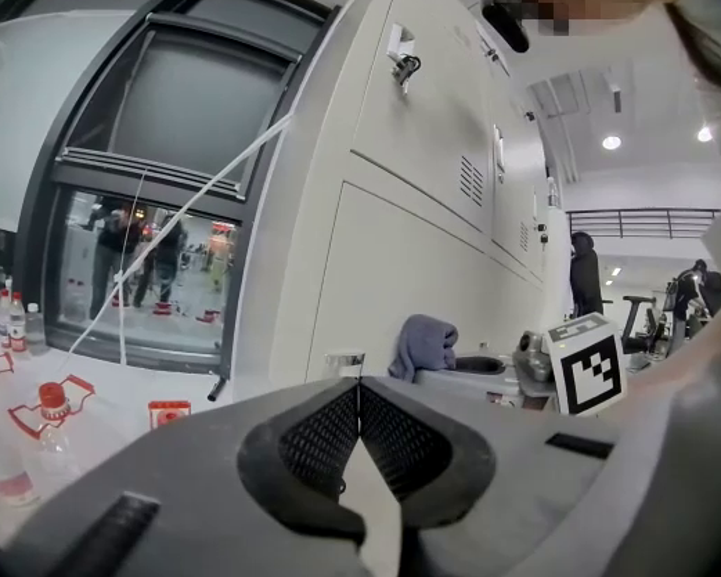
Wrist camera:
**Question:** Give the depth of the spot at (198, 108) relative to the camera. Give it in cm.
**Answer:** It's about 54.3 centimetres away.

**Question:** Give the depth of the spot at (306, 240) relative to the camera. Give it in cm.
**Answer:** It's about 15.2 centimetres away.

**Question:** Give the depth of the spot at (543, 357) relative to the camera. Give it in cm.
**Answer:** It's about 15.5 centimetres away.

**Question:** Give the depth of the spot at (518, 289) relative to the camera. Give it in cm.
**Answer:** It's about 43.8 centimetres away.

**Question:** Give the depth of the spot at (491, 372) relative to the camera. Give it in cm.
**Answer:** It's about 18.2 centimetres away.

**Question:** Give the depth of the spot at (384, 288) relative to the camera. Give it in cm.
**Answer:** It's about 20.1 centimetres away.

